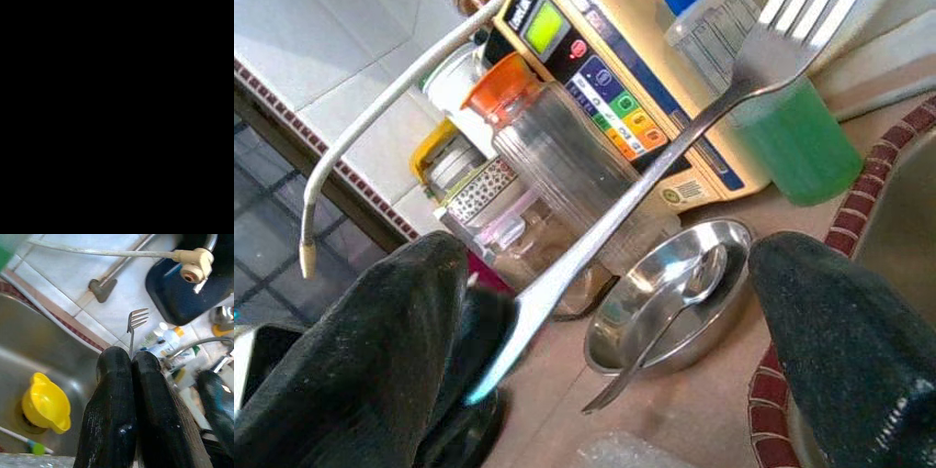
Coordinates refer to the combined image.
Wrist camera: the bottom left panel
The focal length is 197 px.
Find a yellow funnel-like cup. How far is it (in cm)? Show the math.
Location: (47, 405)
Edge pixels: (24, 392), (70, 414)
Size in pixels = sqrt((70 - 24)^2 + (414 - 392)^2) = 51 px
Real size ≈ 11.4 cm
Distance = focal length * real size / size in pixels = 197 * 11.4 / 51 = 44.0 cm
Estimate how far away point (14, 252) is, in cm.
26.2
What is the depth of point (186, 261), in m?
0.363
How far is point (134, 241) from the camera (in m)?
0.490
